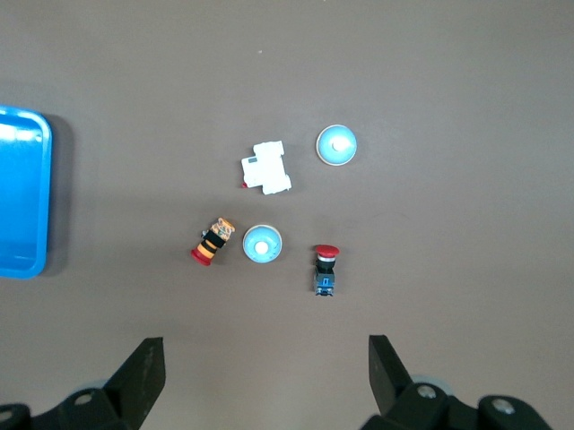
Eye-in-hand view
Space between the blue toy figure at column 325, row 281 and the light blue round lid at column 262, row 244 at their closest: 56 millimeters
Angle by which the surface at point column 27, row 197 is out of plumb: 89 deg
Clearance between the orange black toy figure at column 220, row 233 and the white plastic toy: 62 millimeters
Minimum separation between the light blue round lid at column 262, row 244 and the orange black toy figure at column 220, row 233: 19 millimeters
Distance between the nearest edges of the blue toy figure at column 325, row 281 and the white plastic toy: 106 millimeters
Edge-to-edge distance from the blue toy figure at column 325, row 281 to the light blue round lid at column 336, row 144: 130 millimeters
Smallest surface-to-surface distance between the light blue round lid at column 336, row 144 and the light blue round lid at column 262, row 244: 131 millimeters
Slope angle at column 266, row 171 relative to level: 1 deg
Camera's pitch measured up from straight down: 8 deg
